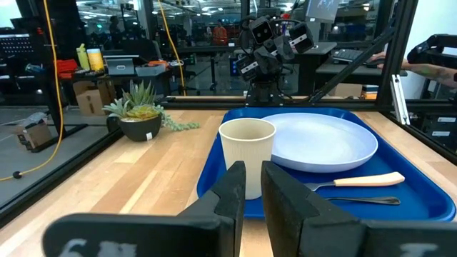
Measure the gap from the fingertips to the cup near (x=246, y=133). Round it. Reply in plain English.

26 cm.

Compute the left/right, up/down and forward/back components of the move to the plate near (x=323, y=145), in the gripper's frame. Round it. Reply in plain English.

It's 19 cm to the right, 14 cm down and 36 cm forward in the gripper's frame.

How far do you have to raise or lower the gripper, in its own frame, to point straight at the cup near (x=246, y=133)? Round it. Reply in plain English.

The up/down offset of the cup near (x=246, y=133) from the tool axis, in the end effector's frame, is 7 cm down.

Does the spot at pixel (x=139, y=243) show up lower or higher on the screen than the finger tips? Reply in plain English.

The spot at pixel (x=139, y=243) is lower in the photo.

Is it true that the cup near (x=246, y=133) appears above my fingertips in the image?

Yes.

